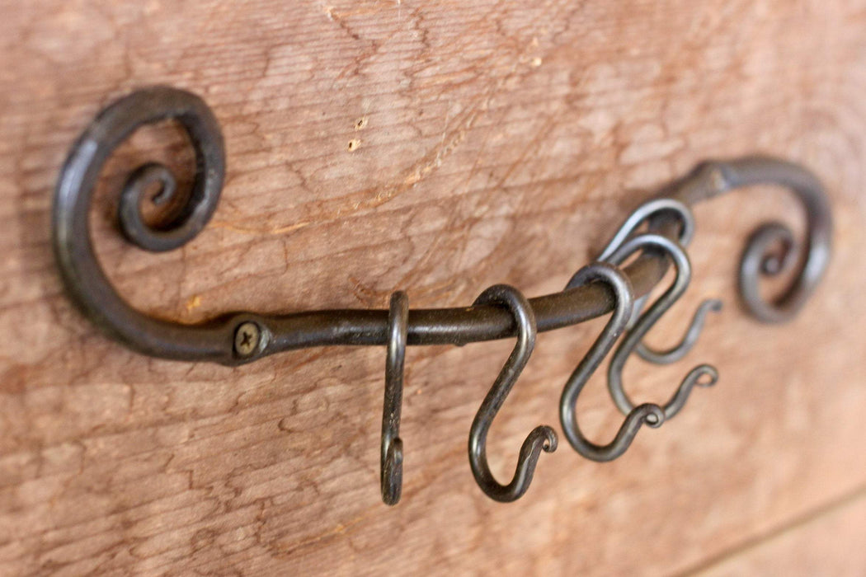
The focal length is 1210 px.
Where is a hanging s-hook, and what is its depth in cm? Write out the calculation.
Pixel: (499, 399)
Edge pixels: (504, 501), (511, 286)
Size in the image = sqrt((511 - 504)^2 + (501 - 286)^2) = 215 px
Real size ≈ 7.7 cm
Distance from the camera = focal length * real size / size in the image = 1210 * 7.7 / 215 = 43.3 cm
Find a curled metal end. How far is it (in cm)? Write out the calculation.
Pixel: (133, 222)
Edge pixels: (140, 91), (140, 351)
Size in the image = 351 - 91 = 260 px
Real size ≈ 8.3 cm
Distance from the camera = focal length * real size / size in the image = 1210 * 8.3 / 260 = 38.6 cm
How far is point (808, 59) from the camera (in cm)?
56.8
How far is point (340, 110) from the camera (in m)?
0.437
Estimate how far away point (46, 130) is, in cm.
38.5
